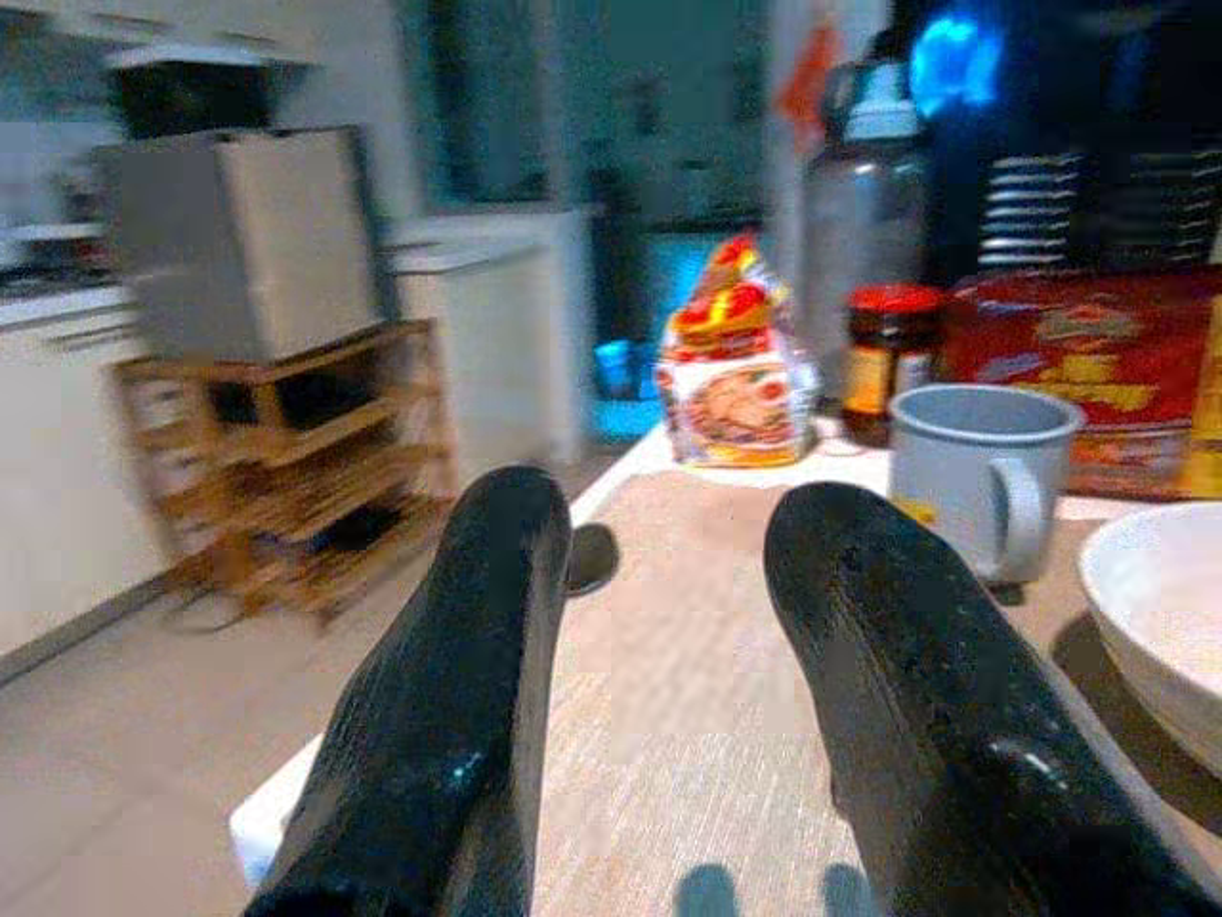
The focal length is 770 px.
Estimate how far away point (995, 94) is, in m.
0.569
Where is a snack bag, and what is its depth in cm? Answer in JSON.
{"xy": [736, 381], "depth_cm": 50.1}
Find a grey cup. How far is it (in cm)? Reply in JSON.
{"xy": [982, 449], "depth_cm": 33.4}
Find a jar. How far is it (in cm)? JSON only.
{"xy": [892, 316], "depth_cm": 50.4}
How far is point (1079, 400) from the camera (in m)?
0.425
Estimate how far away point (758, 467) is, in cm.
51.0
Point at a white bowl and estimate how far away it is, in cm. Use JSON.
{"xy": [1152, 564], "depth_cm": 27.8}
